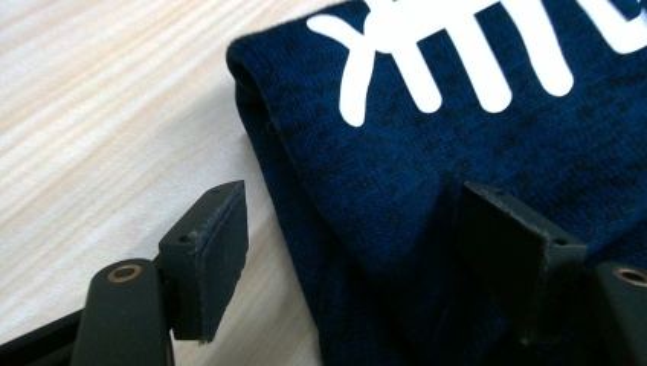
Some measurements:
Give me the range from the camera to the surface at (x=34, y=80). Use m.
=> 0.13
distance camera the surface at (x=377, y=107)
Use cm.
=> 11
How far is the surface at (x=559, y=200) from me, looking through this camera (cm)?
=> 11
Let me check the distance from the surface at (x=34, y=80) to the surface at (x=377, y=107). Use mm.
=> 132
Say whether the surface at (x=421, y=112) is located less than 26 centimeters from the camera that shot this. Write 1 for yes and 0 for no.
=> 1
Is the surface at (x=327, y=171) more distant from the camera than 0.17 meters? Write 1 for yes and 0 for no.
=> 0
